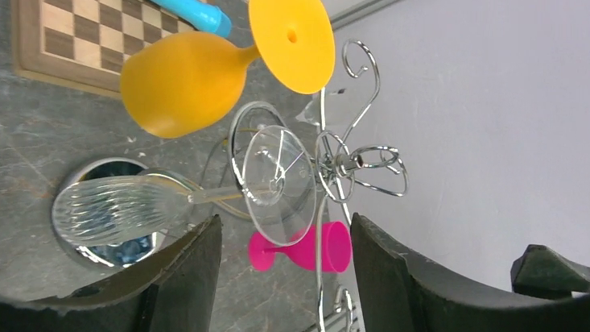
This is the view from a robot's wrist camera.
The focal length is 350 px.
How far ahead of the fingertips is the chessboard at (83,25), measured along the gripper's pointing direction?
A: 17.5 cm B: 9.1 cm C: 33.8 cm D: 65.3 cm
C
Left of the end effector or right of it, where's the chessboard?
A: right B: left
B
